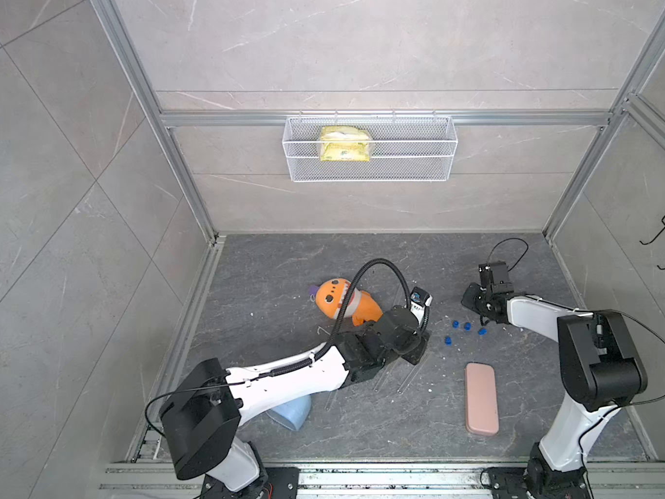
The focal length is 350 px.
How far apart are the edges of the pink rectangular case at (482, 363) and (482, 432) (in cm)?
16.5
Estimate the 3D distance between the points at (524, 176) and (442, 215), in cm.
27.7
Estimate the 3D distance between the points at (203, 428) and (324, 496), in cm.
44.6
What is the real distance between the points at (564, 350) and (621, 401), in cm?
10.4
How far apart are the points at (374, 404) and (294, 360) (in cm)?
42.0
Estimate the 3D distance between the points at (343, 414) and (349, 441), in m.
0.06
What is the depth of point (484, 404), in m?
0.84
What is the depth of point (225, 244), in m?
1.21
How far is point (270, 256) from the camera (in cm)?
117.3
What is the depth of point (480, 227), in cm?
126.1
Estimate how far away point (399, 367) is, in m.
0.93
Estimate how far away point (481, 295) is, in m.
0.88
